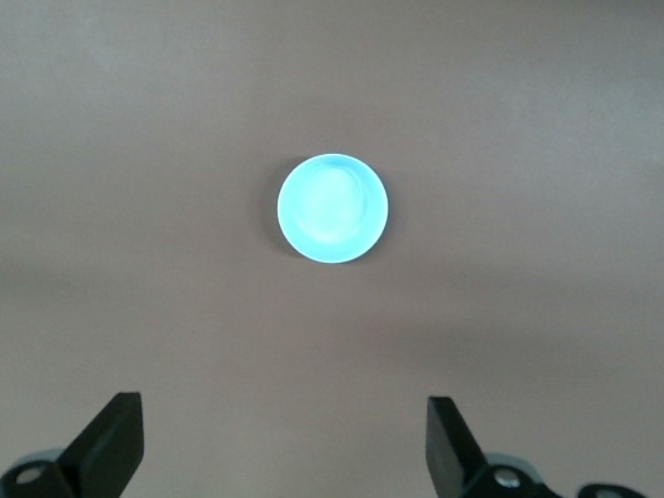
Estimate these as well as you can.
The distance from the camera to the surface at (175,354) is 597 mm.
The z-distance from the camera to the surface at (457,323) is 608 mm.
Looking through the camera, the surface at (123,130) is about 534 mm away.
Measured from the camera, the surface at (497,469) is 111 mm away.
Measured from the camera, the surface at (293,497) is 651 mm away.
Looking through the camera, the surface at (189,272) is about 575 mm away.
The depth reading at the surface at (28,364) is 589 mm.
